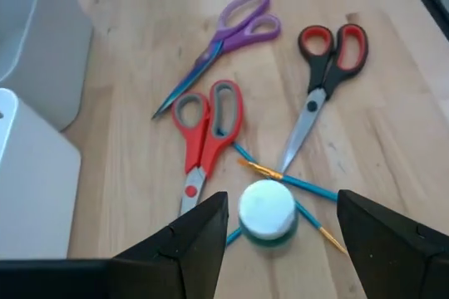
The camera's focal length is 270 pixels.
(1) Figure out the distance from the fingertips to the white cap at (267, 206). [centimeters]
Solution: 2.0
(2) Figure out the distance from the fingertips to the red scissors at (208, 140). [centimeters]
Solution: 15.2
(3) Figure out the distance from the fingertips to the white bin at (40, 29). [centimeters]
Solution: 28.5
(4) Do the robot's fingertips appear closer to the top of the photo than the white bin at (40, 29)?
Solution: no
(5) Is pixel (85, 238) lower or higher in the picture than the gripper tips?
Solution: lower
